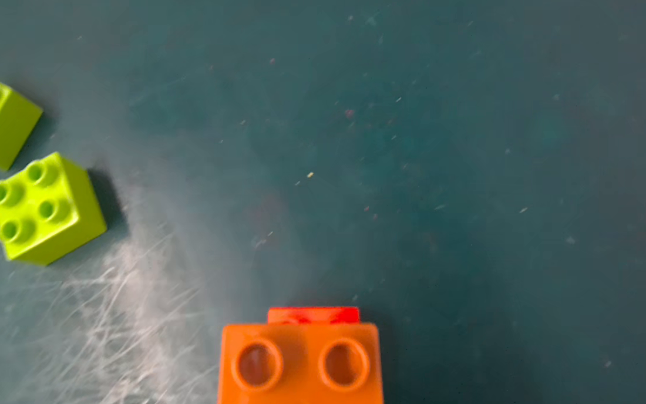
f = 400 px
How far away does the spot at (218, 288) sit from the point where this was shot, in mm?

162 mm

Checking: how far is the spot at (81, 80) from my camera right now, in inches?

7.6 in

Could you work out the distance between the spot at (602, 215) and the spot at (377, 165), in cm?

8.8 cm

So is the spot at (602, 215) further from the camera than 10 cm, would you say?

yes

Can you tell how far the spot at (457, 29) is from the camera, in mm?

193 mm

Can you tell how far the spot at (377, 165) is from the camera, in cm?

17.5 cm

